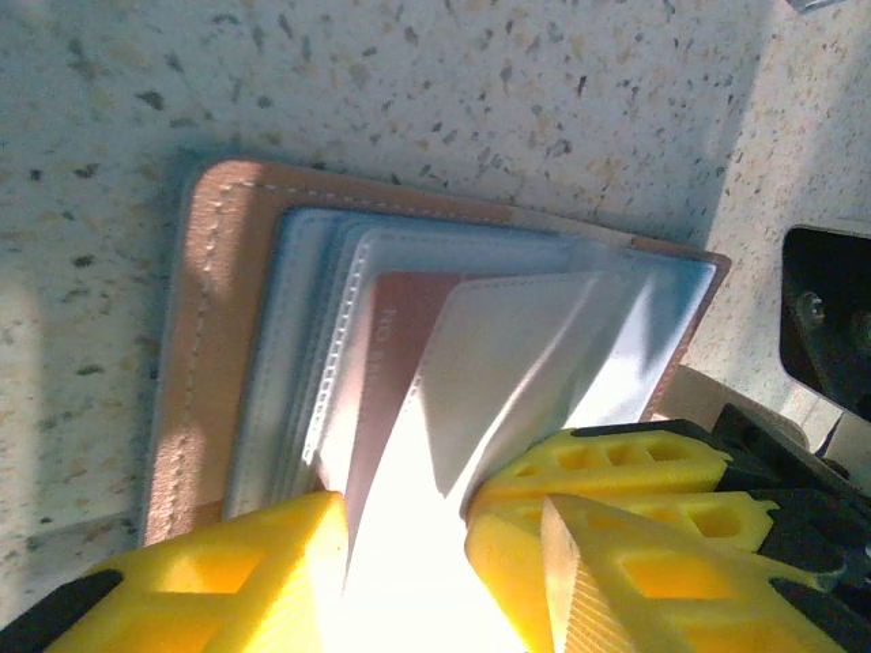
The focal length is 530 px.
Is the dull red card seen at column 396, row 342 within 7.3 cm of the gripper's fingertips, taking the shortest straight path?
A. Yes
B. No

A. Yes

Judging by the photo, are the gripper fingertips left of the card holder seen at column 198, row 342 or right of it?
A. right
B. left

A. right

Which vertical direction, in this photo, should the gripper move to put distance between itself and the card holder seen at column 198, row 342?
A. up
B. down

B. down

